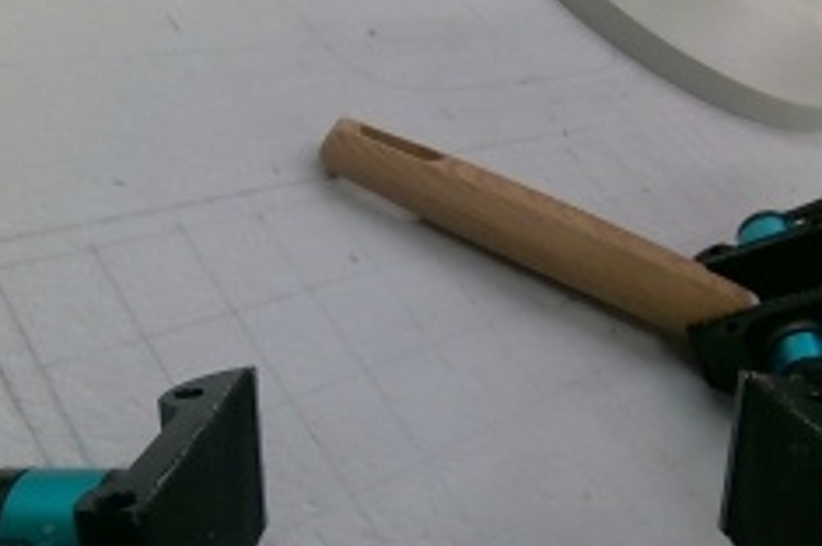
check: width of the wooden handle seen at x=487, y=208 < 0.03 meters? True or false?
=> true
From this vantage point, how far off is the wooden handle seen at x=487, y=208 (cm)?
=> 19.5 centimeters
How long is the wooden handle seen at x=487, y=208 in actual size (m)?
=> 0.113 meters
